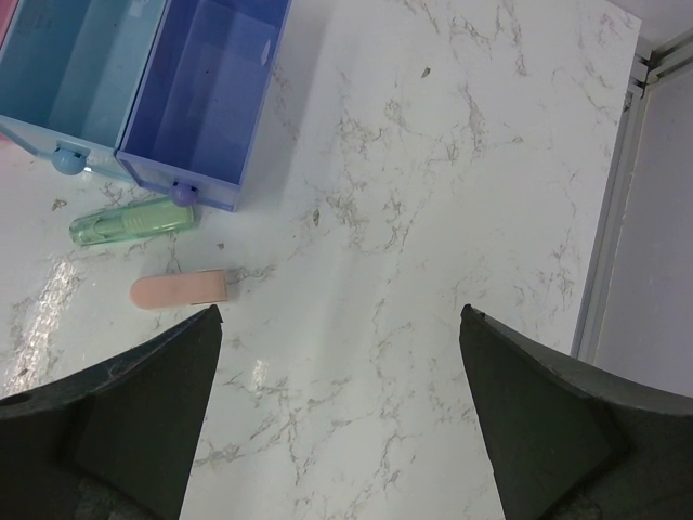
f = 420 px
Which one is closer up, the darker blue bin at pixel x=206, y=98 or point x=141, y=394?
point x=141, y=394
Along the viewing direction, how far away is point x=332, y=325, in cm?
35.1 cm
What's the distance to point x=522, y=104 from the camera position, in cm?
41.8 cm
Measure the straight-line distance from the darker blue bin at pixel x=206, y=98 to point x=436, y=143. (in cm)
20.4 cm
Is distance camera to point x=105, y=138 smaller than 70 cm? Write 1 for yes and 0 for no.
1
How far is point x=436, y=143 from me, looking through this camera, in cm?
39.0 cm
